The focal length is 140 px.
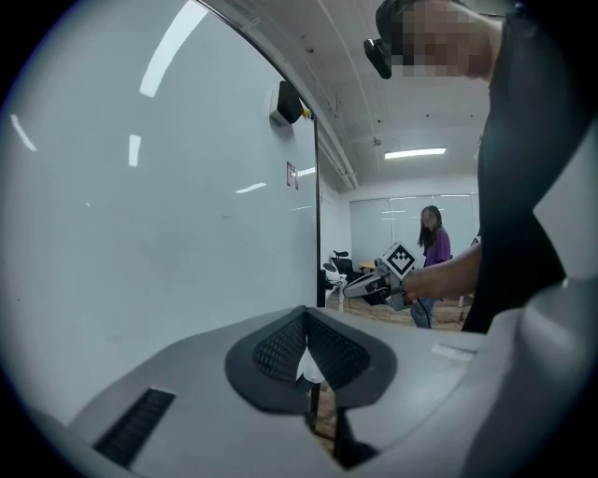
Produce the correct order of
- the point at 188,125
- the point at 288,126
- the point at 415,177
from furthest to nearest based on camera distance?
the point at 415,177 > the point at 288,126 > the point at 188,125

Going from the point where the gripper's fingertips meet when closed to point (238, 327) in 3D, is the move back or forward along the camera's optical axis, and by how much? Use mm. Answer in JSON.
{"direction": "back", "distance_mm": 36}

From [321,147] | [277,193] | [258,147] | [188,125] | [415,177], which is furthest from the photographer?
[415,177]

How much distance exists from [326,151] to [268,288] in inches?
98.58

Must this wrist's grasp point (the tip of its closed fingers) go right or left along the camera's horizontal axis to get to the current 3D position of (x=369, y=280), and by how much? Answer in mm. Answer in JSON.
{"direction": "right", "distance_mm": 167}

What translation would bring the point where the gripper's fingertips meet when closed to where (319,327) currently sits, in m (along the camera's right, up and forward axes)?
(0.005, -0.008, -0.023)

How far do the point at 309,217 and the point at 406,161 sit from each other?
413.3cm

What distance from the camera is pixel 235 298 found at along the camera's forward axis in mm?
185

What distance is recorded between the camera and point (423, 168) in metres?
2.627

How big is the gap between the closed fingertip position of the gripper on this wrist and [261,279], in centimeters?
14.5

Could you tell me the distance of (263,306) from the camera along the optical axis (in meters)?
0.234

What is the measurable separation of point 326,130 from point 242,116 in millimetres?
2010

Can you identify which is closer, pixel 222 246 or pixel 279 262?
pixel 222 246

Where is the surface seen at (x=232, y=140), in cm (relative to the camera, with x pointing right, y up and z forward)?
(-10.3, 14.8, 17.6)

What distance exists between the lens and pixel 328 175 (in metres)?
3.245

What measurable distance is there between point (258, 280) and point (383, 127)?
3.711 meters

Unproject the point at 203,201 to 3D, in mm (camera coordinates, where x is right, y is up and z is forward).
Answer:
(-118, 45, 149)

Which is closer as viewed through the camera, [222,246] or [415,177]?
[222,246]

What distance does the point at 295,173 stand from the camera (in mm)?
332

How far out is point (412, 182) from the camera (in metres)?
2.832

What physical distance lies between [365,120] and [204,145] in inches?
129.63

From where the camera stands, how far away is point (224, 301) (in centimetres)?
17.0

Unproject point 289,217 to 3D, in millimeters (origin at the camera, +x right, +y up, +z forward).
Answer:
(-25, 44, 307)

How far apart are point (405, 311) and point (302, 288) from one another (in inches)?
106.77

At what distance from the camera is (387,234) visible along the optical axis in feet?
10.585

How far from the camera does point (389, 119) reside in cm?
204.0
